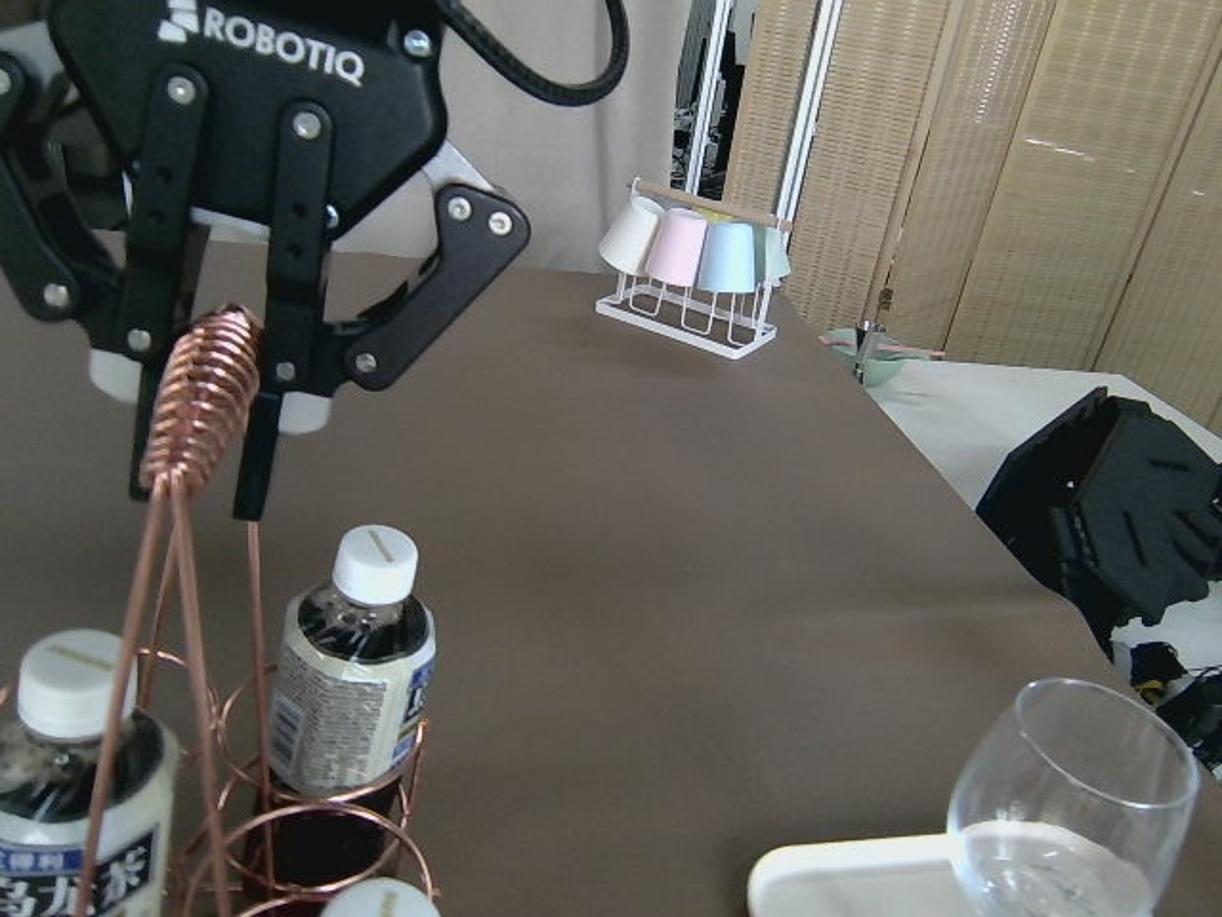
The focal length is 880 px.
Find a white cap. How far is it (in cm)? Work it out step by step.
Location: (65, 682)
Edge pixels: (54, 739), (76, 630)
Size in pixels = √((76 − 54)² + (739 − 630)²) = 111 px
Actual size ≈ 3.5 cm
Depth = focal length × actual size ÷ size in pixels = 880 × 3.5 ÷ 111 = 27.7 cm
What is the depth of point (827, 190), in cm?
186.0
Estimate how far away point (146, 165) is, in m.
0.203
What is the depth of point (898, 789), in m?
0.548
